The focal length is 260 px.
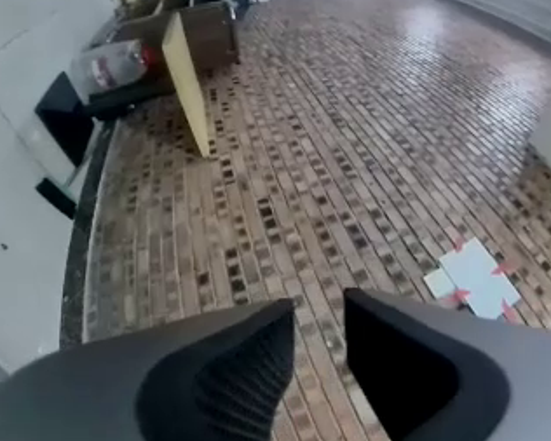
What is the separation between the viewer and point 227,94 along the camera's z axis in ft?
5.275

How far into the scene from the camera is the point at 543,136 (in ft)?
3.169

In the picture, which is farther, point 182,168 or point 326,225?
point 182,168

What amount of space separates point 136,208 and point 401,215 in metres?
1.150

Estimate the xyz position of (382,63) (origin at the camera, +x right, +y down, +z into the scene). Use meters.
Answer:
(0.812, -1.201, 1.674)

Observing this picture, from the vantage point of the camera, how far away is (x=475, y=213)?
3.026 feet

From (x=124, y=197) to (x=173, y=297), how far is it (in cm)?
58.5

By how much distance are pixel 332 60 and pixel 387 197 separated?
1.383 m

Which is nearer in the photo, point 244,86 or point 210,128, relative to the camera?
point 210,128

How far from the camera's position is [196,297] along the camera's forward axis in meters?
0.926

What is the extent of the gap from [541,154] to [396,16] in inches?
100.40

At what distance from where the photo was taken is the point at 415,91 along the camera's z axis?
143.0cm

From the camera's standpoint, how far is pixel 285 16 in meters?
2.553

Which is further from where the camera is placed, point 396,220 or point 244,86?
point 244,86

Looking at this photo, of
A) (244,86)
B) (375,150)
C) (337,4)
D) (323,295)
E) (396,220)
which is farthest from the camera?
(337,4)

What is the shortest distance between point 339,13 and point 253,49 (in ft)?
4.878

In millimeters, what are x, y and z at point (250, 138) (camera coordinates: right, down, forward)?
(-140, -426, 1341)

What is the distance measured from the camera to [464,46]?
181.3 cm

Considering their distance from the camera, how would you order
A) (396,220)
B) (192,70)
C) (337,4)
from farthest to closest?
(337,4) → (192,70) → (396,220)

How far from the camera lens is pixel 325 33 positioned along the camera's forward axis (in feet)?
6.943

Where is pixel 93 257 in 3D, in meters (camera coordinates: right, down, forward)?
(-0.771, 0.178, 1.052)

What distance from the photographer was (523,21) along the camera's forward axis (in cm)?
216.1

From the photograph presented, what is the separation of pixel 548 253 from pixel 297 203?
3.591 ft
